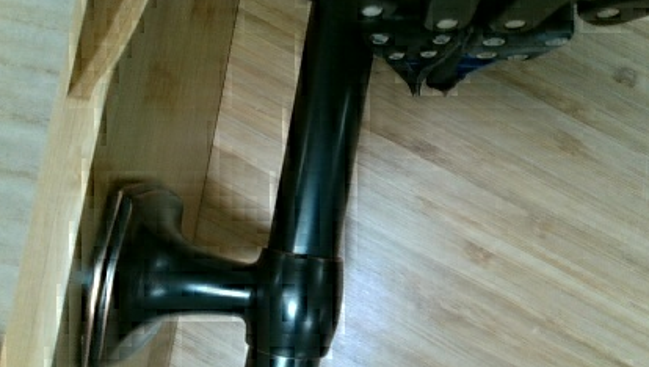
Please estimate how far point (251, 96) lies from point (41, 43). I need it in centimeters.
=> 9.5
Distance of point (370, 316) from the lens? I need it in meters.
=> 0.199
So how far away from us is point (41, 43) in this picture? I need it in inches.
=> 8.4
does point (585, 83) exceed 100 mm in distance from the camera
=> Yes.
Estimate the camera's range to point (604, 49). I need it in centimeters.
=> 19.7
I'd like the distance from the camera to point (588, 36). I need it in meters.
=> 0.198
